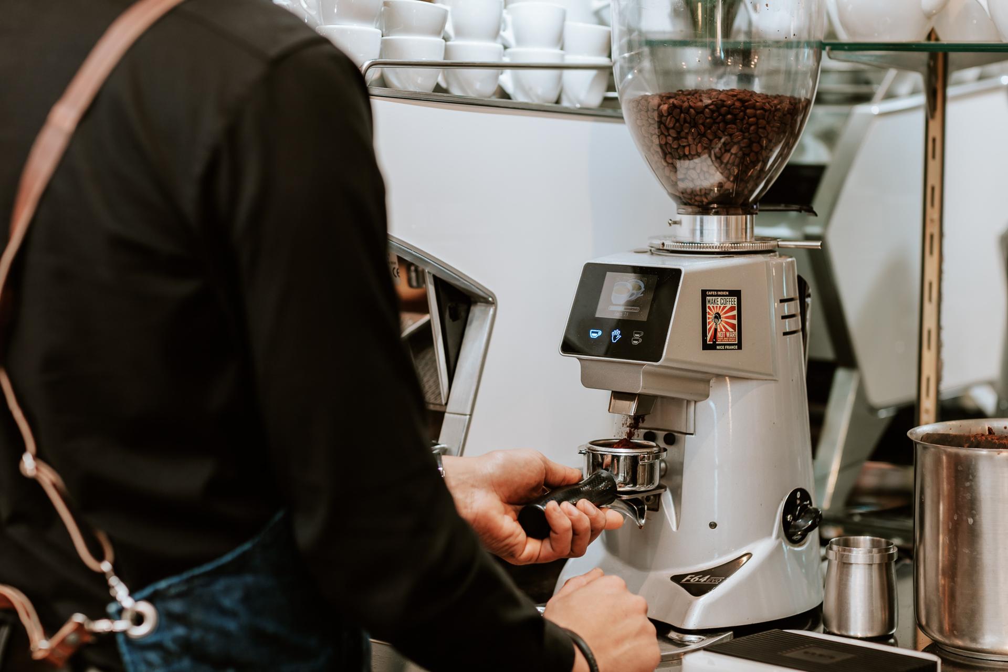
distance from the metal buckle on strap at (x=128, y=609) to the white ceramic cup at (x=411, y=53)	0.81 m.
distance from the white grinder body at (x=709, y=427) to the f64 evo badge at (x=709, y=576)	0.15 m.
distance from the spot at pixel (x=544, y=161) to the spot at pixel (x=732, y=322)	0.36 m.
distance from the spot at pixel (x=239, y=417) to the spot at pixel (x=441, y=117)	0.68 m.
